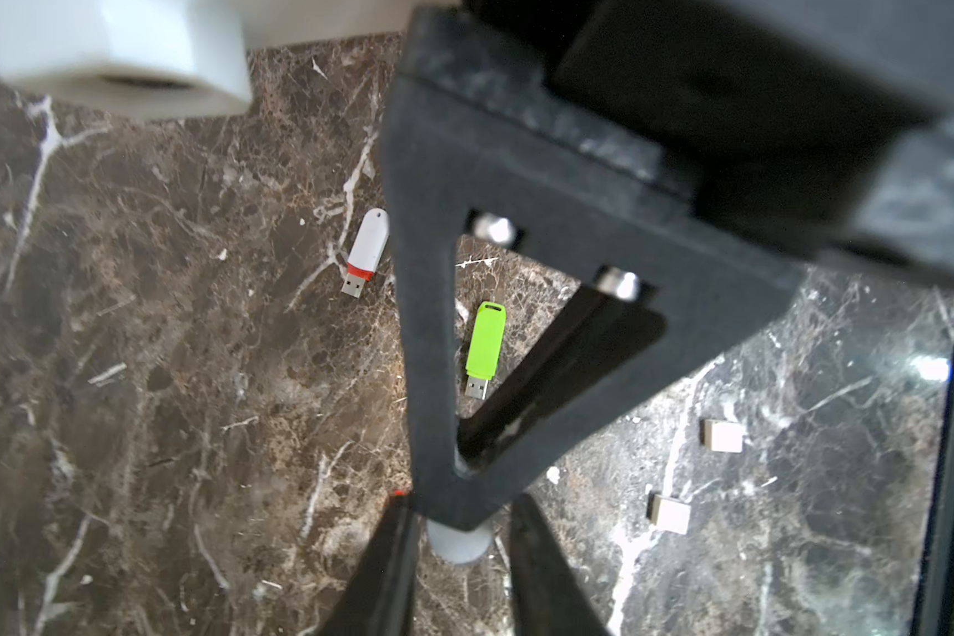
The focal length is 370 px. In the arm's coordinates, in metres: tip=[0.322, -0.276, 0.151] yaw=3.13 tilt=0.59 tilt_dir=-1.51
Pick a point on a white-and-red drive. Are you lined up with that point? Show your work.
White-and-red drive: pixel (367, 253)
Where the gripper would land: (473, 417)
Error right in the picture ~ -0.066 m
Error up in the picture ~ 0.097 m
Picture right, in the arm's axes = (cos(yaw), sin(yaw)) = (cos(3.13), sin(3.13)) = (-1.000, 0.012)
Picture up, in the arm's axes = (-sin(yaw), cos(yaw)) = (-0.012, -1.000)
Move = error right * picture right + error up * picture up = -0.066 * (-1.000, 0.012) + 0.097 * (-0.012, -1.000) = (0.065, -0.098) m
Goal = tip + move = (0.322, -0.276) + (0.065, -0.098) = (0.387, -0.374) m
Length of the move = sqrt(0.065**2 + (-0.098)**2) = 0.118 m
Lined up (within 0.02 m)? 0.118 >= 0.02, so no
